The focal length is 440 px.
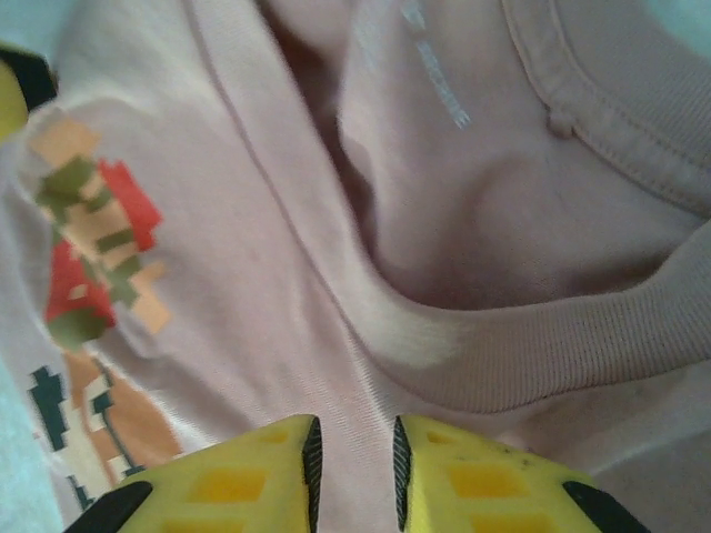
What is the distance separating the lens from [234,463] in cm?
7.1

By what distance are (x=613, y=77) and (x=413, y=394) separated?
0.298 feet

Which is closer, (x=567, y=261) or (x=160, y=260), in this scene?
(x=567, y=261)

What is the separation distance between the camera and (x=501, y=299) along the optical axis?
11.5 cm

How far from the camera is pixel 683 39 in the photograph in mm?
96

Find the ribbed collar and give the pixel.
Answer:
[556,343]

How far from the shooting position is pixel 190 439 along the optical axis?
0.497 feet

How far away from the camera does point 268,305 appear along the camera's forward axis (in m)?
0.145

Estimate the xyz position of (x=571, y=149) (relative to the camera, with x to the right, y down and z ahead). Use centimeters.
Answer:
(5.4, -3.0, 10.8)

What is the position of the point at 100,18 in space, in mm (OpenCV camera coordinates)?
(-112, -111, 190)

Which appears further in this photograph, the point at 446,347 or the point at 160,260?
the point at 160,260

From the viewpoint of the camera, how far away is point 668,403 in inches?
3.55

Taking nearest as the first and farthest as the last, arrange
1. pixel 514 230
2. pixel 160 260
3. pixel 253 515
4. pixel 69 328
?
pixel 253 515
pixel 514 230
pixel 160 260
pixel 69 328

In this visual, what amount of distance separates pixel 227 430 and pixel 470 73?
0.132 metres

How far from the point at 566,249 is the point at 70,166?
0.180 m

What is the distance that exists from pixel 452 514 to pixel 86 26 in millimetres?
242

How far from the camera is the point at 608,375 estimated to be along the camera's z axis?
95 mm

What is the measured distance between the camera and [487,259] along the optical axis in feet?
0.378
